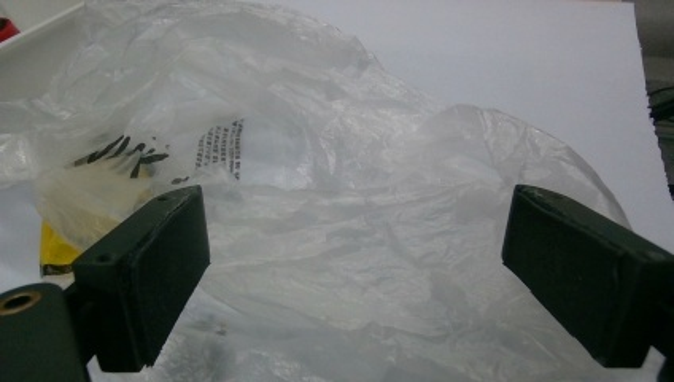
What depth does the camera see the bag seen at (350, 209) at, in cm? 18.0 centimetres
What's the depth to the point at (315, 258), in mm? 166 millimetres
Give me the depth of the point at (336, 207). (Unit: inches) 7.1 inches
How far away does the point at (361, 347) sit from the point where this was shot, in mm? 140 millimetres
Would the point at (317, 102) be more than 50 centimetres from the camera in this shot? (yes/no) no
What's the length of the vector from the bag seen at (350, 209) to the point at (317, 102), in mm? 82 millimetres
